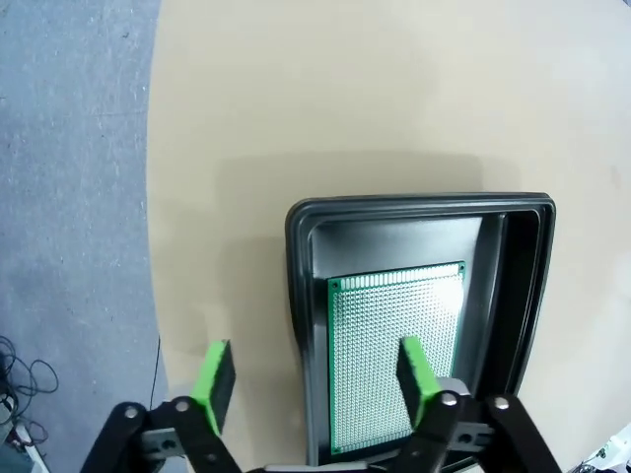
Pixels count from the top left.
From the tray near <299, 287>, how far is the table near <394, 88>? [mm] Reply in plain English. Taking depth into account, the tray near <299, 287> and the table near <394, 88> are 103 millimeters apart.
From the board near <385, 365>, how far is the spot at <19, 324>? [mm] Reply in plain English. Taking depth into account, the board near <385, 365> and the spot at <19, 324> are 1317 millimeters apart.
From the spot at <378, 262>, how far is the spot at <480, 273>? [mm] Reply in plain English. Taking depth into account, the spot at <378, 262> and the spot at <480, 273> are 67 millimeters apart.
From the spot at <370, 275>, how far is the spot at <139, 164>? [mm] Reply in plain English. Taking depth into account, the spot at <370, 275> and the spot at <139, 164> are 947 millimeters apart.
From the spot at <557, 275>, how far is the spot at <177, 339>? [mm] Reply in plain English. Taking depth into account, the spot at <557, 275> and the spot at <177, 339> are 248 millimeters apart.
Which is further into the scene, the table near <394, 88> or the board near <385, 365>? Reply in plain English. Comparing the table near <394, 88> with the board near <385, 365>, the object at greater depth is the board.
